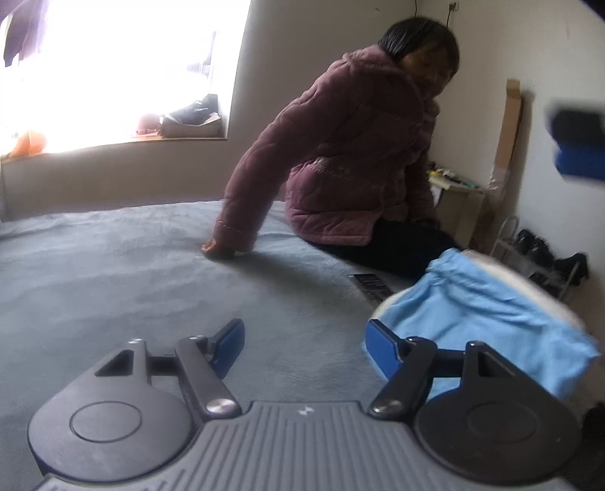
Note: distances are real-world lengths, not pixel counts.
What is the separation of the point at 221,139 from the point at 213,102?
40.1 cm

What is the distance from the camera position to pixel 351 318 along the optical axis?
46.7 centimetres

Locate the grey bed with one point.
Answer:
(114, 272)

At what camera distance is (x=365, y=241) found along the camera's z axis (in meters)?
0.618

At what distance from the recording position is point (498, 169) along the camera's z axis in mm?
1160

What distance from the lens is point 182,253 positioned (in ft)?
1.822

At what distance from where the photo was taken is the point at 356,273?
0.600 m

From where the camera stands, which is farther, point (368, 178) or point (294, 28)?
point (294, 28)

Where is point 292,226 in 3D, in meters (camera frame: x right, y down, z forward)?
(-0.040, -0.093, 0.732)

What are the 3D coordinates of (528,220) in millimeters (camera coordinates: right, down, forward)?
(1113, -209, 1085)

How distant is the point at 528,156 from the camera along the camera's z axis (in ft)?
3.374

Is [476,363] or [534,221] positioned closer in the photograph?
[476,363]

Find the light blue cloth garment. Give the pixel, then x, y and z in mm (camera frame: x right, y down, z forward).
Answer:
(477, 321), at (207, 73, 294)

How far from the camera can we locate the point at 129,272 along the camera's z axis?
46.3 cm

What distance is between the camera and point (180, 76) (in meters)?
1.425

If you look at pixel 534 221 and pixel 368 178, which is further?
pixel 534 221

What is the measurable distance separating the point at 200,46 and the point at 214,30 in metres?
0.158

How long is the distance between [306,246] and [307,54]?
1.396 m

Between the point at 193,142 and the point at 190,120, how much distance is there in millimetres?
201
